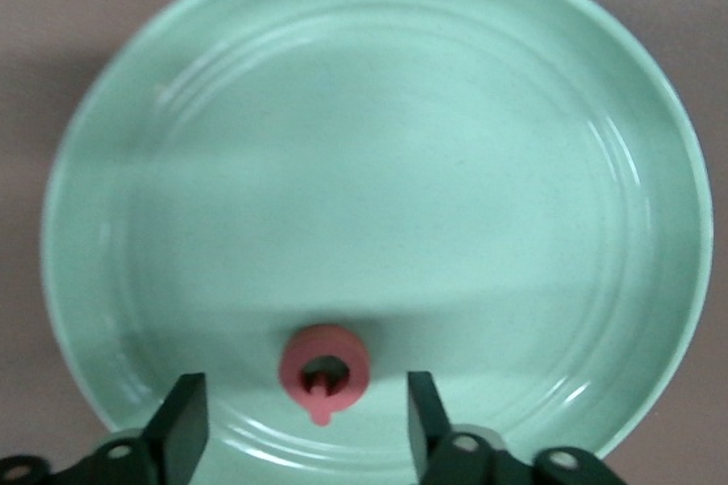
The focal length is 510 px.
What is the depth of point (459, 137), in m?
0.158
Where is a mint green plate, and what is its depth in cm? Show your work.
Location: (376, 61)
Endpoints: (50, 319), (694, 130)
Apparent span = √((694 − 50)² + (319 − 130)²) = 671 px
Actual span ≈ 18.9 cm
Distance from the camera = focal length × actual span / apparent span = 510 × 18.9 / 671 = 14.4 cm
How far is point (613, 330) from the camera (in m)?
0.169
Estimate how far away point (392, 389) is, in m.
0.187
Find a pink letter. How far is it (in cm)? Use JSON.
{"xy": [326, 372], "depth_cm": 18.2}
